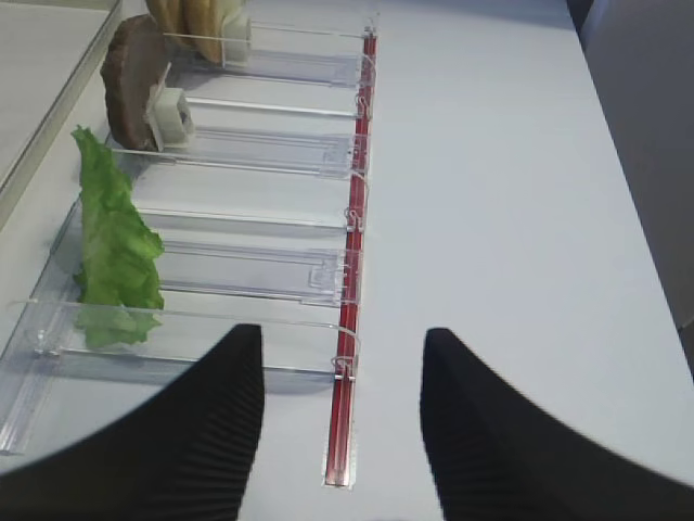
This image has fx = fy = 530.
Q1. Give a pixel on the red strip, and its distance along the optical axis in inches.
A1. (351, 304), 13 in

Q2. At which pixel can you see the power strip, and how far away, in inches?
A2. no power strip visible

